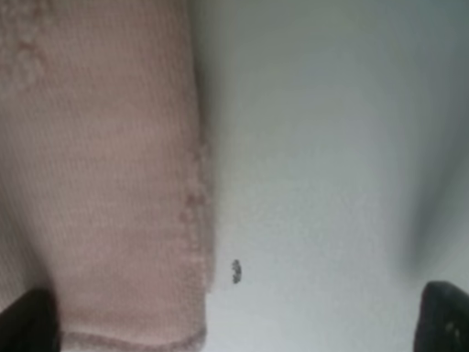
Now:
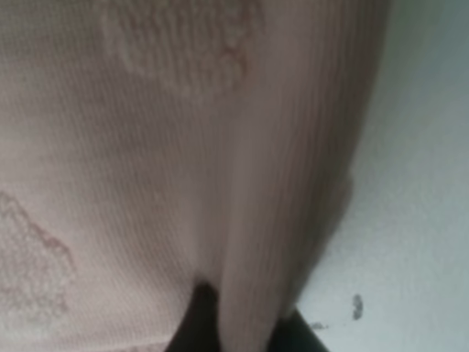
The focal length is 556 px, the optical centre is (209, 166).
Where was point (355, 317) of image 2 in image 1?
[235, 281]
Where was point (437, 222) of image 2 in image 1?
[300, 189]
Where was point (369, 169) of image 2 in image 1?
[237, 140]
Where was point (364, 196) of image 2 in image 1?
[234, 166]
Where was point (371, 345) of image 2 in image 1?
[250, 306]
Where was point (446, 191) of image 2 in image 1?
[306, 160]
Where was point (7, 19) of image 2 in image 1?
out of view
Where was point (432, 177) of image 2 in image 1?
[293, 148]
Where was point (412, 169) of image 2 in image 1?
[275, 140]
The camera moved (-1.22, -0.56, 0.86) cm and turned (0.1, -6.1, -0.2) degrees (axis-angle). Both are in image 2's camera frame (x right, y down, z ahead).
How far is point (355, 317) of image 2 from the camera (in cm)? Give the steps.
Same point in image 1: (235, 281)
Lens distortion: small
With the camera's turn undone = (235, 281) rotated by (-0.1, 6.1, 0.2) degrees = (294, 283)
Shift in x = 294 - 355 = -61 px
Pixels from centre = 294 - 209 = 85 px
Depth = (focal length · move right - pixels from centre · move ahead) / shift = (556 · (-1.22) - 85 · 0.86) / (-61) = (-678.32 - 73.1) / (-61) = -751.42 / (-61) = 12.3 cm
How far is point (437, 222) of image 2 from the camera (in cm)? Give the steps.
Same point in image 1: (300, 189)
Lens distortion: small
With the camera's turn undone = (300, 189) rotated by (-0.1, 6.1, 0.2) degrees = (362, 191)
Shift in x = 362 - 437 = -75 px
Pixels from centre = 362 - 209 = 153 px
Depth = (focal length · move right - pixels from centre · move ahead) / shift = (556 · (-1.22) - 153 · 0.86) / (-75) = (-678.32 - 131.58) / (-75) = -809.9 / (-75) = 10.8 cm
